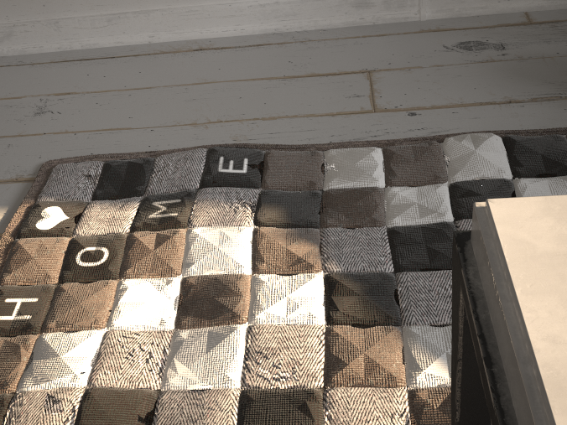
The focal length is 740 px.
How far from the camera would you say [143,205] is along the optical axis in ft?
4.23

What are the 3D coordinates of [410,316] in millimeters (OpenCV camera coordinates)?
(175, 143, 1056)

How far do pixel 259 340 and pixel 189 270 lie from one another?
19 centimetres

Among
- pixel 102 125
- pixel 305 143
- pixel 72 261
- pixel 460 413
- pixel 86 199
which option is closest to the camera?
pixel 460 413

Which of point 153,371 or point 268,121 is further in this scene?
point 268,121

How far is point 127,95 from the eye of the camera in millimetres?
1625

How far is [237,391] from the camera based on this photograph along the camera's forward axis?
1.00 meters

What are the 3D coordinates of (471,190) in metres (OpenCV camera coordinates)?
(0.31, -0.04, 1.24)

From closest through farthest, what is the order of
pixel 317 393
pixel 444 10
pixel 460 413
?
pixel 460 413 → pixel 317 393 → pixel 444 10

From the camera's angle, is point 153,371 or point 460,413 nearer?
point 460,413

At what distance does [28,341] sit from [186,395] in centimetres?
26

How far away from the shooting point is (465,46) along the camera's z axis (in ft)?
5.39

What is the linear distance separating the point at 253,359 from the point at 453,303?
1.66 ft

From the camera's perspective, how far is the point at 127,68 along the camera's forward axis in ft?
5.64

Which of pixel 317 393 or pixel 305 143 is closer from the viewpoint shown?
pixel 317 393

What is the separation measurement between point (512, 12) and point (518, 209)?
140 cm

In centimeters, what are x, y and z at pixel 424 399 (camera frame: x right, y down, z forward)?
(17, 23, 95)

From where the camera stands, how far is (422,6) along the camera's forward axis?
1.74 m

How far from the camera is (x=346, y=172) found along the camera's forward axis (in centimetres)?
131

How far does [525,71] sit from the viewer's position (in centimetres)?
154

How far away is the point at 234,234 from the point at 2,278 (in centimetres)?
38

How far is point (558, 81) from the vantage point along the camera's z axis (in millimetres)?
1500
